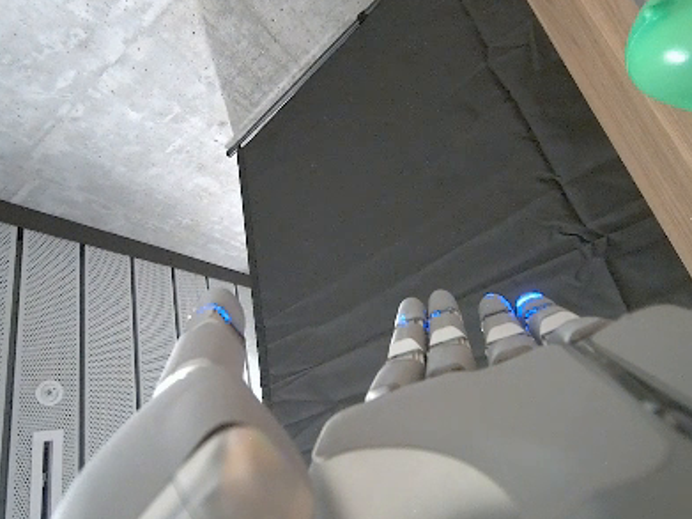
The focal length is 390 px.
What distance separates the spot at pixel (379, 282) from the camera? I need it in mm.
862

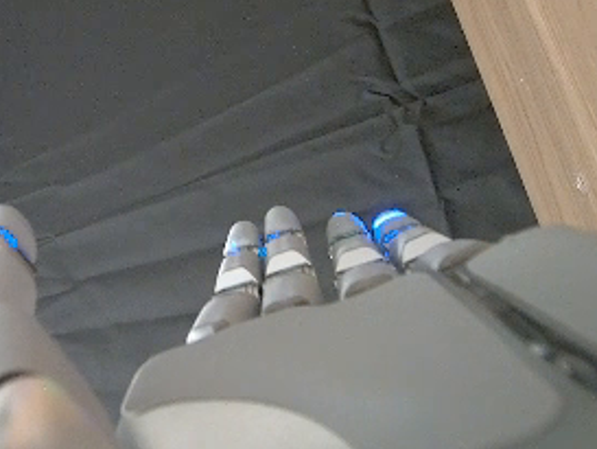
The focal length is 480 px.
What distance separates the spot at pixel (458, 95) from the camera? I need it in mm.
664

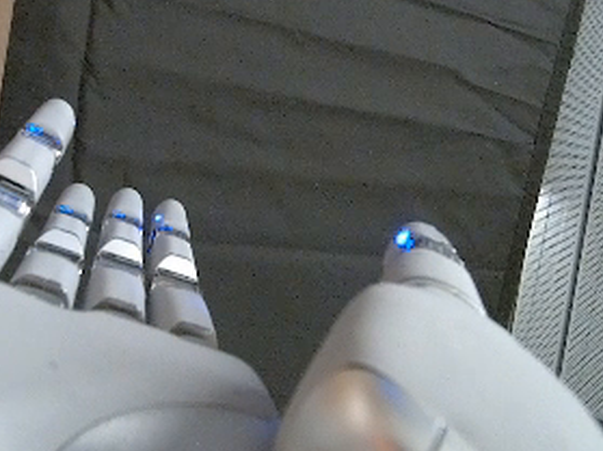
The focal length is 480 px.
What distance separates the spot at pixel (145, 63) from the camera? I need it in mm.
577

